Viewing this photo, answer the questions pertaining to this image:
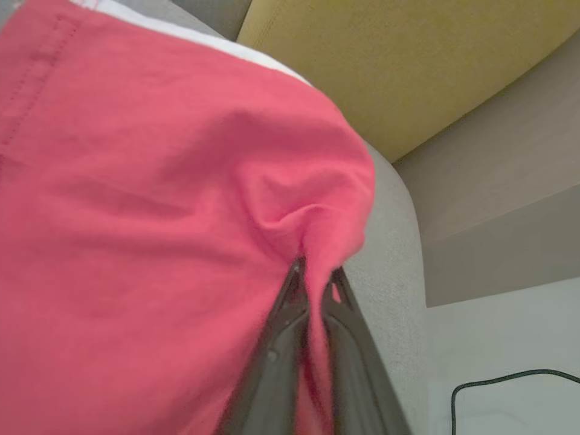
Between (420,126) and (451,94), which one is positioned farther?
(420,126)

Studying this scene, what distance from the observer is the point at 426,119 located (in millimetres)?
412

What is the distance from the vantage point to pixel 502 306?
507 mm

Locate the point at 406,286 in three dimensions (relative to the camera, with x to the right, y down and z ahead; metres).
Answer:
(0.121, 0.072, 0.297)

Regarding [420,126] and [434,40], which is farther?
[420,126]

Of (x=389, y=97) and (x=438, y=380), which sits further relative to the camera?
(x=438, y=380)

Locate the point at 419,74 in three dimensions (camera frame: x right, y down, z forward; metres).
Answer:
(0.156, -0.172, 0.359)

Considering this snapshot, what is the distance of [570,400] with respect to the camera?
370 mm

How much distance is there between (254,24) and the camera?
38.1 centimetres

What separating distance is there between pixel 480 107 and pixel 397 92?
0.123 meters

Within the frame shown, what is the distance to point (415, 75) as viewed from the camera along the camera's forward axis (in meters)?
0.361

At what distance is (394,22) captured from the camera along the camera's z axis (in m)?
0.319

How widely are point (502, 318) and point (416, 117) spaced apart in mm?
394

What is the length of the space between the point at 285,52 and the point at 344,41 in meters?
0.072

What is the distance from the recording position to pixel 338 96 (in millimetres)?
402

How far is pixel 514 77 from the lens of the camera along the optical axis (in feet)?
1.140

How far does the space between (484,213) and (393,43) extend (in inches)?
8.82
